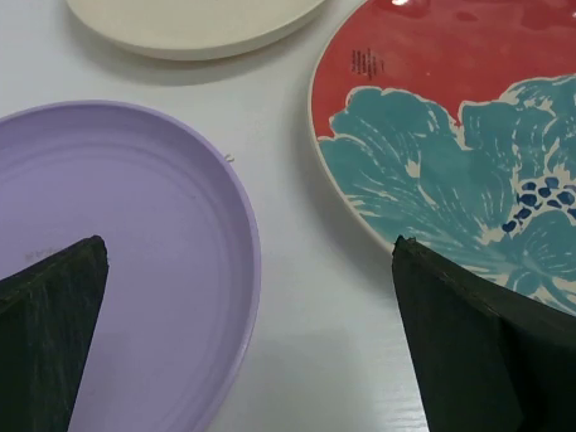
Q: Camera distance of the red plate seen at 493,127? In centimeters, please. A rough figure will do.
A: 25 centimeters.
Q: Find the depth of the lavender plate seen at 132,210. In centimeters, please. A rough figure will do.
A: 25 centimeters.
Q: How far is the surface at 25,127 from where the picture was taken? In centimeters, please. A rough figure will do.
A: 26 centimeters.
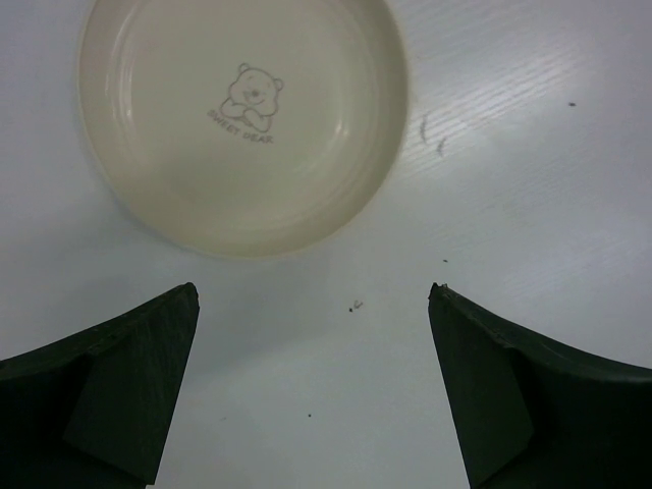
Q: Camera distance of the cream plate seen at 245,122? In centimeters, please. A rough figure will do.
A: 26 centimeters.
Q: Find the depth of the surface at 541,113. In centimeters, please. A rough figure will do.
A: 26 centimeters.
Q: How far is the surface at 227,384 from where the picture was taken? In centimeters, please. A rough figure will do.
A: 30 centimeters.
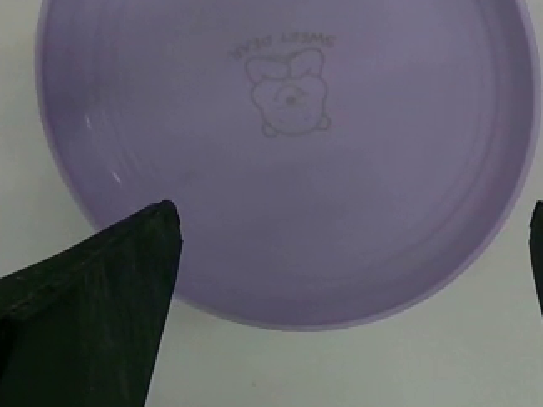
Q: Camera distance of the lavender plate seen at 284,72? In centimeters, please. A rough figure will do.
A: 27 centimeters.
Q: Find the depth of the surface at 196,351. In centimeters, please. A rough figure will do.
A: 34 centimeters.
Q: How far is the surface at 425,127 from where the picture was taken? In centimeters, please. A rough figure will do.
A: 26 centimeters.
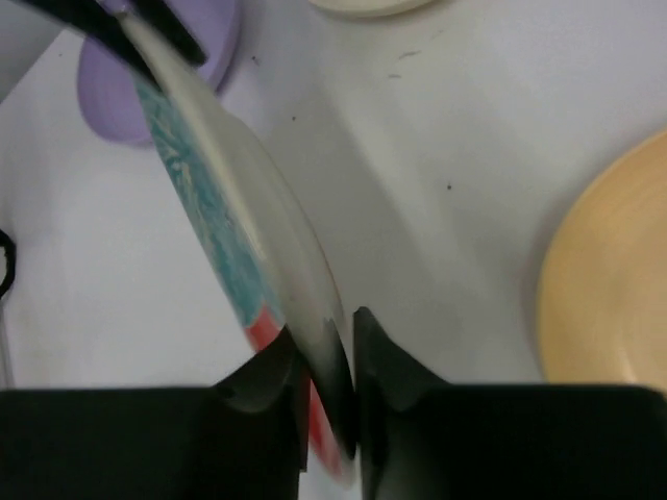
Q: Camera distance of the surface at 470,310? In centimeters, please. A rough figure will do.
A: 23 centimeters.
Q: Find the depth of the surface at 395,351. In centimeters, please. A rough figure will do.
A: 10 centimeters.
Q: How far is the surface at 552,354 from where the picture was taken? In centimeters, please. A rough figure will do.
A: 20 centimeters.
